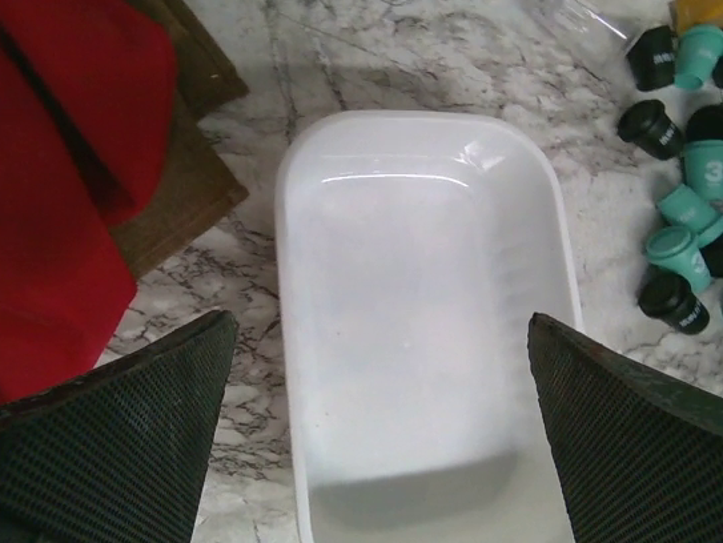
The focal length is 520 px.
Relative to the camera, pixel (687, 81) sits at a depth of 40 centimeters.
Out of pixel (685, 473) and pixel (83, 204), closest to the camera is pixel (685, 473).
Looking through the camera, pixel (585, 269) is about 37 centimeters away.
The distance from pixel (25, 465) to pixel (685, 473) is 9 centimeters.
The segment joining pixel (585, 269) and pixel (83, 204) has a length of 31 centimeters.
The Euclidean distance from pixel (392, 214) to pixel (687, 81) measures 28 centimeters.
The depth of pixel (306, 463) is 30 centimeters.
